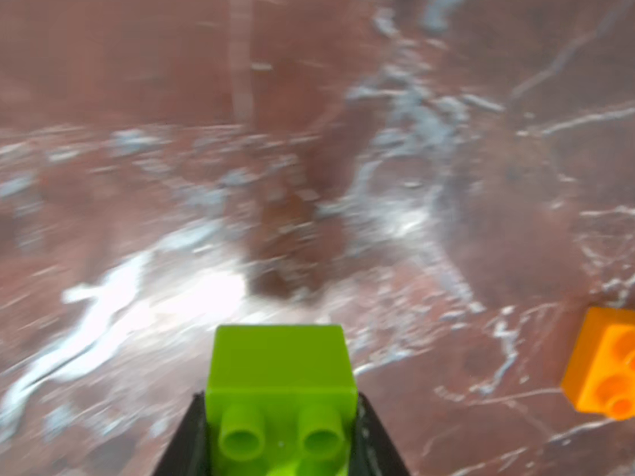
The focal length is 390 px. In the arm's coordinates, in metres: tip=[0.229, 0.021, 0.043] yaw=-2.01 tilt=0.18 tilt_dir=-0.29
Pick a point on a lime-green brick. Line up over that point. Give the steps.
Lime-green brick: pixel (277, 359)
Spot straight below the gripper: (279, 411)
Offset right in the image ≈ -0.001 m
Offset up in the image ≈ 0.016 m
Image right, in the arm's axes = (cos(yaw), sin(yaw)) = (cos(-2.01), sin(-2.01)) = (-0.425, -0.905)
Image up, in the arm's axes = (-sin(yaw), cos(yaw)) = (0.905, -0.425)
Move = offset right · image right + offset up · image up = -0.001 · (-0.425, -0.905) + 0.016 · (0.905, -0.425) = (0.015, -0.006) m
New position = tip + move = (0.229, 0.021) + (0.015, -0.006) = (0.244, 0.015) m
Length of the move = √(0.015² + (-0.006)²) = 0.016 m
Lined up before moving (within 0.02 m)? 0.016 < 0.02, so yes
